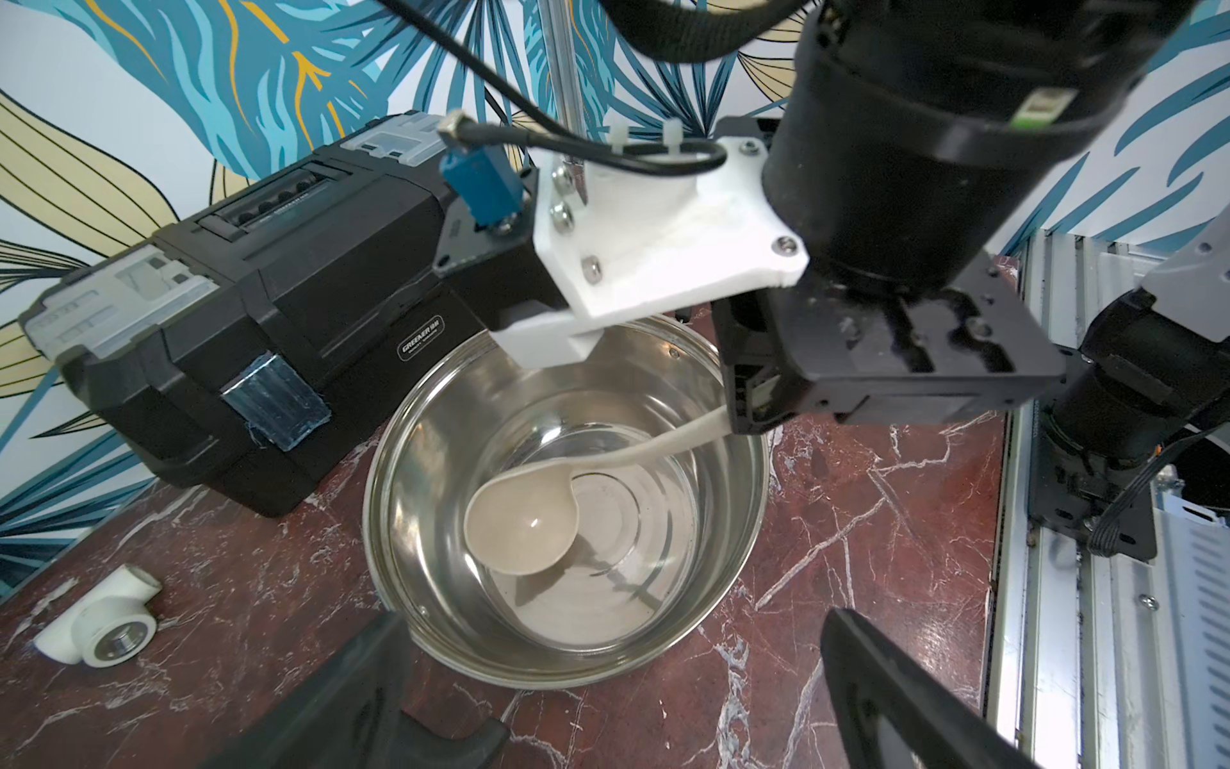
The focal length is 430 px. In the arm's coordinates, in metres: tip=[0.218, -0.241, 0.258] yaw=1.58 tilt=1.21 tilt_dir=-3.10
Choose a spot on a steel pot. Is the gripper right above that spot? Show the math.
Steel pot: at (405, 466)
Spot straight below the gripper: (646, 742)
Error right in the picture ≈ -0.160 m
Error up in the picture ≈ 0.138 m
Picture right, in the arm's axes = (cos(yaw), sin(yaw)) = (cos(1.58), sin(1.58)) = (-0.009, 1.000)
Picture up, in the arm's axes = (-sin(yaw), cos(yaw)) = (-1.000, -0.009)
Move = error right · picture right + error up · picture up = -0.160 · (-0.009, 1.000) + 0.138 · (-1.000, -0.009) = (-0.137, -0.161) m
New position = tip + move = (0.218, -0.241) + (-0.137, -0.161) = (0.081, -0.402) m
Distance to move = √((-0.137)² + (-0.161)²) = 0.211 m
Lined up (within 0.02 m)? 0.211 ≥ 0.02, so no
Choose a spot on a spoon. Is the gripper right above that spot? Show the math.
Spoon: at (523, 526)
Spot straight below the gripper: (646, 742)
Error right in the picture ≈ -0.087 m
Error up in the picture ≈ 0.120 m
Picture right, in the arm's axes = (cos(yaw), sin(yaw)) = (cos(1.58), sin(1.58)) = (-0.009, 1.000)
Picture up, in the arm's axes = (-sin(yaw), cos(yaw)) = (-1.000, -0.009)
Move = error right · picture right + error up · picture up = -0.087 · (-0.009, 1.000) + 0.120 · (-1.000, -0.009) = (-0.119, -0.088) m
New position = tip + move = (0.218, -0.241) + (-0.119, -0.088) = (0.099, -0.329) m
Distance to move = √((-0.119)² + (-0.088)²) = 0.148 m
Lined up (within 0.02 m)? 0.148 ≥ 0.02, so no
